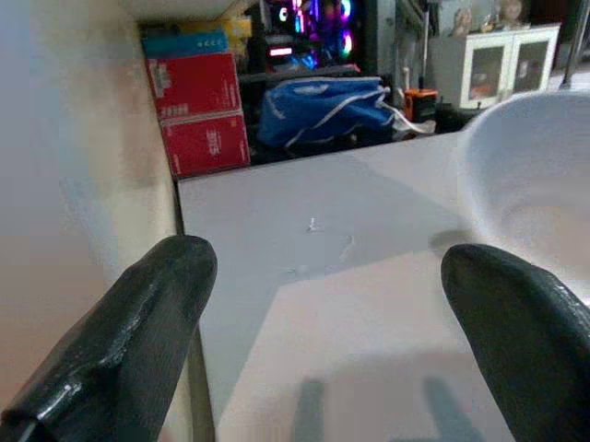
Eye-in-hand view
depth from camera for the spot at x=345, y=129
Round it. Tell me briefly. Close to 0.86 meters.
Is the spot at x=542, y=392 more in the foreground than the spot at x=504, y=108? Yes
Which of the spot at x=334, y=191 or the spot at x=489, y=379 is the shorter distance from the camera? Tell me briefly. The spot at x=489, y=379.
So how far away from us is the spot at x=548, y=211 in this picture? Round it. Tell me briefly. The spot at x=548, y=211 sits about 0.24 meters away.
